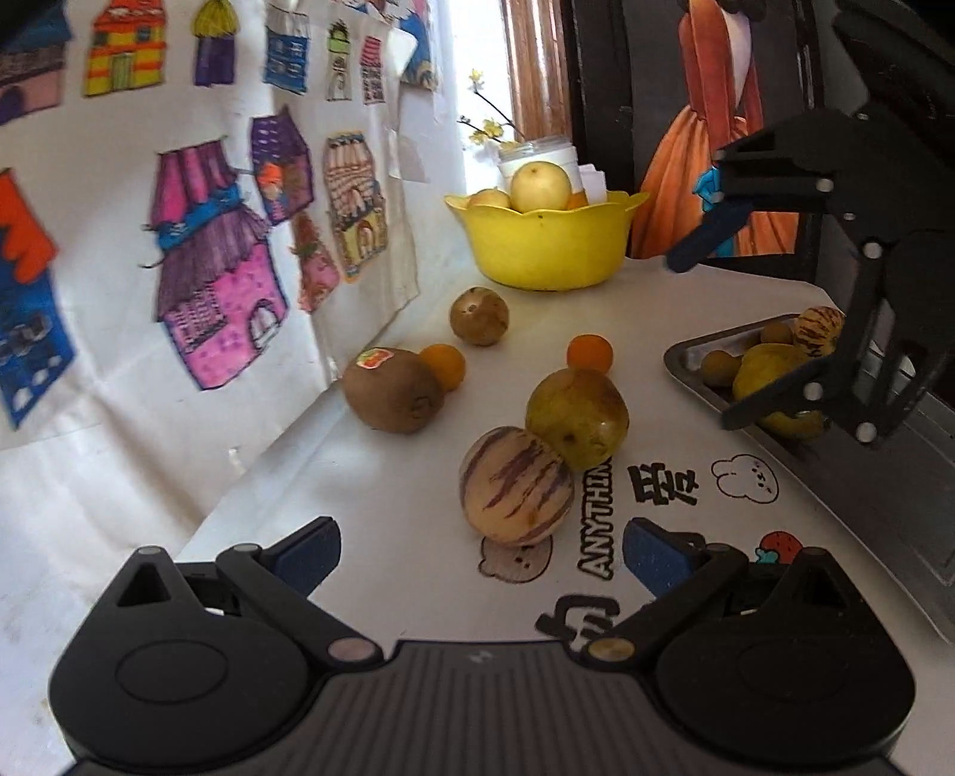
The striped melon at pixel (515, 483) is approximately 4.7 centimetres in width.
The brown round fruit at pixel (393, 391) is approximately 5.0 centimetres in width.
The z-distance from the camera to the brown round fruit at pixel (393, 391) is 24.2 centimetres.
